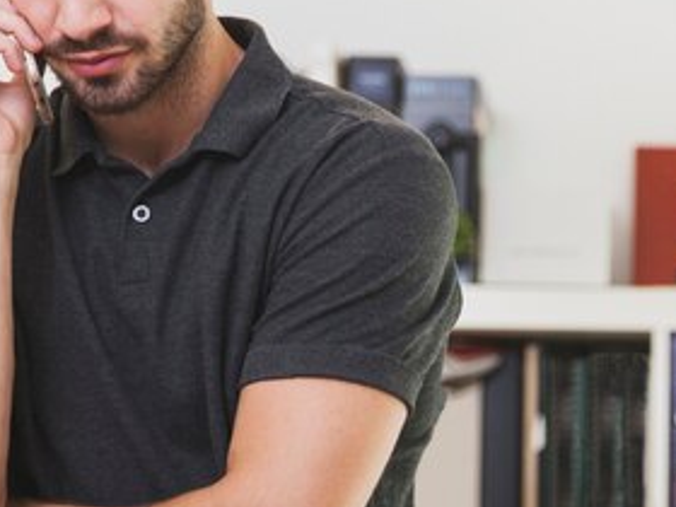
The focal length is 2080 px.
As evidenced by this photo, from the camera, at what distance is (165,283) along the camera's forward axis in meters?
1.67

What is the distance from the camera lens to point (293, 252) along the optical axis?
165 cm

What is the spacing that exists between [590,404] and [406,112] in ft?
1.88

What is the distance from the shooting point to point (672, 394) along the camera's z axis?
3285 mm

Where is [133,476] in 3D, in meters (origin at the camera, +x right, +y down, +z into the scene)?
(-0.16, 0.18, 1.69)

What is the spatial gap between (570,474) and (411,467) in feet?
5.19

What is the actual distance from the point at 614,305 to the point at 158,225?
1682mm

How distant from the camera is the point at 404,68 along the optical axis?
365 centimetres

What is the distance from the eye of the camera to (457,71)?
3696mm

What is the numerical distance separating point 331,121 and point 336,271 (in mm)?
153

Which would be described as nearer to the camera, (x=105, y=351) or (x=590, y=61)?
(x=105, y=351)

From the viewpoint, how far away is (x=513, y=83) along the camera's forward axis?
145 inches

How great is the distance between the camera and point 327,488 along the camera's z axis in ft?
5.21

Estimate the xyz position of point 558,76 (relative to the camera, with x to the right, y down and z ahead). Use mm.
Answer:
(393, -315, 3676)

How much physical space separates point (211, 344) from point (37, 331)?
165 millimetres

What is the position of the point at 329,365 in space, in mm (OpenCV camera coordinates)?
(-6, 86, 1598)

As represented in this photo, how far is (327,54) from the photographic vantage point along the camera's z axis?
3.41m

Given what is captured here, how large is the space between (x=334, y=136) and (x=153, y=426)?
277 millimetres

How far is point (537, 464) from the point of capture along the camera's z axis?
131 inches

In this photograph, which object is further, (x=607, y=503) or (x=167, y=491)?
(x=607, y=503)
